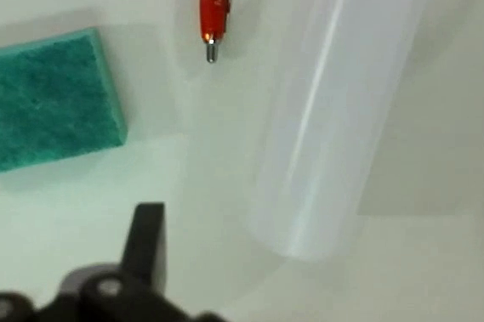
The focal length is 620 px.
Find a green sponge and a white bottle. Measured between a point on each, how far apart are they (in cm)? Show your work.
Green sponge: pixel (30, 99), depth ≈ 30.5 cm
White bottle: pixel (348, 42), depth ≈ 30.4 cm
Difference across the image ≈ 15.8 cm
Depth difference = 30.5 - 30.4 = 0.1 cm
Distance = √(difference across the image² + depth difference²) = √(15.8² + 0.1²) = 15.8 cm
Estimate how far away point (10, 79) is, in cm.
30.1
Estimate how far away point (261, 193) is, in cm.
35.6
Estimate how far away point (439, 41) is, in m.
0.329
